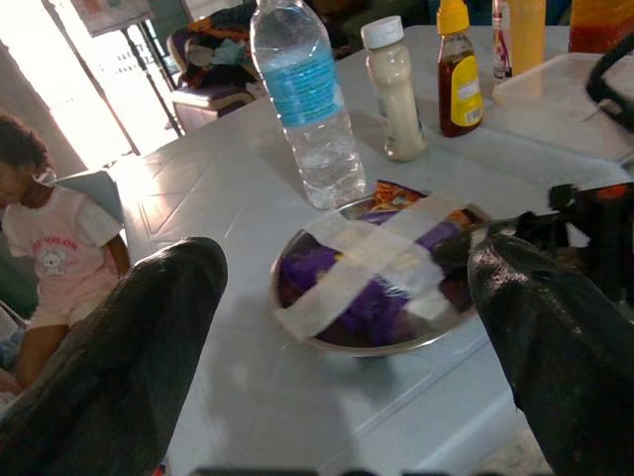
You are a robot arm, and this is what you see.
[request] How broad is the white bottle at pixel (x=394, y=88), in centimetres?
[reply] 3.6 centimetres
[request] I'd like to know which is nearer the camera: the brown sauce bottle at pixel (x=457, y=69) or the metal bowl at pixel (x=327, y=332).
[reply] the metal bowl
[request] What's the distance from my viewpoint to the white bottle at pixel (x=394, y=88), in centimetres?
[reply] 39.7 centimetres
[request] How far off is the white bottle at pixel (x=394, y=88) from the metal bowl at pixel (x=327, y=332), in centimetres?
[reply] 26.6 centimetres
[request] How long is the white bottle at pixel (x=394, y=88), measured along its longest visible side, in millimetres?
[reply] 141 millimetres
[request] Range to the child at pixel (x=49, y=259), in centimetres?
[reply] 102.7 centimetres
